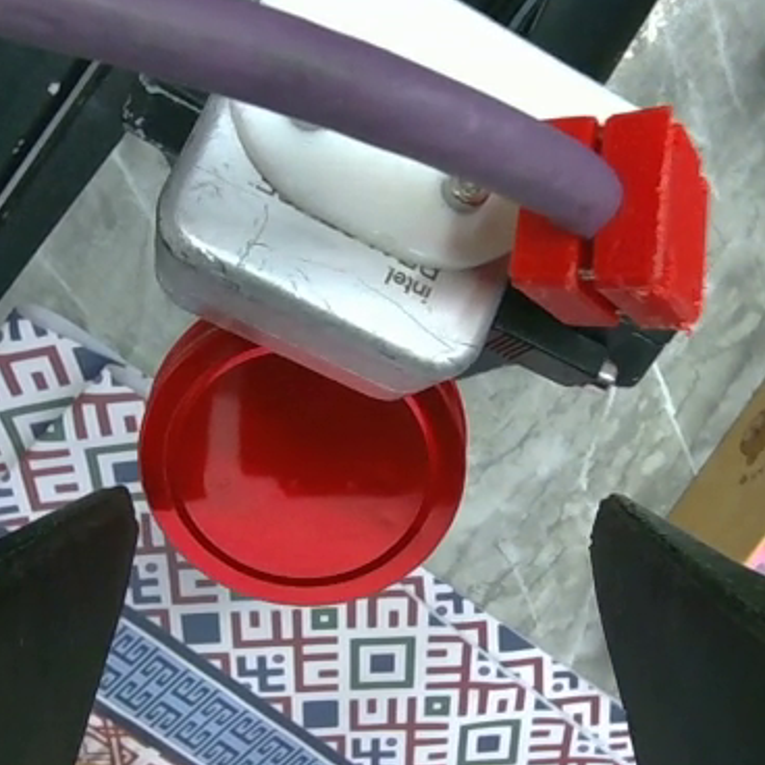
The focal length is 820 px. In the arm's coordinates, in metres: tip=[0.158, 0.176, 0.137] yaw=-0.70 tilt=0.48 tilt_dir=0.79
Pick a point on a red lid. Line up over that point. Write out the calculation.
Red lid: at (308, 491)
Where the gripper would land: (356, 490)
Error right in the image ≈ -0.009 m
Error up in the image ≈ 0.000 m
Image right, in the arm's axes = (cos(yaw), sin(yaw)) = (cos(-0.70), sin(-0.70)) = (0.765, -0.644)
Image up, in the arm's axes = (-sin(yaw), cos(yaw)) = (0.644, 0.765)
Move = error right × image right + error up × image up = -0.009 × (0.765, -0.644) + 0.000 × (0.644, 0.765) = (-0.007, 0.006) m
Goal = tip + move = (0.158, 0.176) + (-0.007, 0.006) = (0.151, 0.182) m
Distance to move = √((-0.007)² + 0.006²) = 0.009 m
Lined up before the move (within 0.02 m)? 0.009 < 0.02, so yes
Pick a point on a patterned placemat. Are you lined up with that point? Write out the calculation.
Patterned placemat: at (275, 734)
Where the gripper would land: (356, 490)
Error right in the image ≈ -0.036 m
Error up in the image ≈ -0.176 m
Image right, in the arm's axes = (cos(yaw), sin(yaw)) = (cos(-0.70), sin(-0.70)) = (0.765, -0.644)
Image up, in the arm's axes = (-sin(yaw), cos(yaw)) = (0.644, 0.765)
Move = error right × image right + error up × image up = -0.036 × (0.765, -0.644) + (-0.176) × (0.644, 0.765) = (-0.141, -0.111) m
Goal = tip + move = (0.158, 0.176) + (-0.141, -0.111) = (0.017, 0.065) m
Distance to move = √((-0.141)² + (-0.111)²) = 0.179 m
Lined up (within 0.02 m)? 0.179 ≥ 0.02, so no
